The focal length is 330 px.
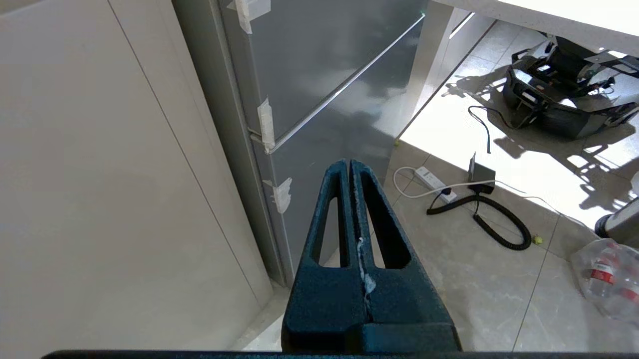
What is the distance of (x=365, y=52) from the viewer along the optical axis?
2.058 ft

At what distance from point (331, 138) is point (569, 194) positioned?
50.15 inches

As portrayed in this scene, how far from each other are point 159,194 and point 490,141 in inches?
61.68

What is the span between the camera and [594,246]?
117.5 cm

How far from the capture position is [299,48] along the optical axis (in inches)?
17.50

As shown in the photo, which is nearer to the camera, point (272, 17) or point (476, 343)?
point (272, 17)

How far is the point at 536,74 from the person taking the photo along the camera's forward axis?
5.116 ft

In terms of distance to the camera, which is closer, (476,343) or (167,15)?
(167,15)

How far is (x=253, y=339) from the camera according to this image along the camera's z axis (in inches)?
41.59

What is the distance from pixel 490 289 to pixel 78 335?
118.3 centimetres

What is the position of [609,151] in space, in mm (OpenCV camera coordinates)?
(1370, -152, 1547)

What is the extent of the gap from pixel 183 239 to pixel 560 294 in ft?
4.123

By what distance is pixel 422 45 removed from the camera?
121.4 centimetres

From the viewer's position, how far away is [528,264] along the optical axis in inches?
47.72

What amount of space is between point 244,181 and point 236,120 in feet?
0.524

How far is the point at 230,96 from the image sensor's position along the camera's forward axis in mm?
433

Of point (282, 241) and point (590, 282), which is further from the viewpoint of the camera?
point (590, 282)

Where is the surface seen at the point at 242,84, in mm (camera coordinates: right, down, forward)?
(-97, -126, 415)

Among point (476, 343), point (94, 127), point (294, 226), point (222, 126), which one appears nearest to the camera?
point (94, 127)

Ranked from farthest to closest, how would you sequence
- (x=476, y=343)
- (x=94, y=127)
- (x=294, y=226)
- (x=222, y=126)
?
(x=476, y=343) > (x=294, y=226) > (x=222, y=126) > (x=94, y=127)

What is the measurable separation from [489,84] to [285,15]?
6.040 feet

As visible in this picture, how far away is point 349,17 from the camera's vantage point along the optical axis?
0.513 m

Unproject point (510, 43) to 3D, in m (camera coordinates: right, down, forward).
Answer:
(1.245, -0.918, 2.137)
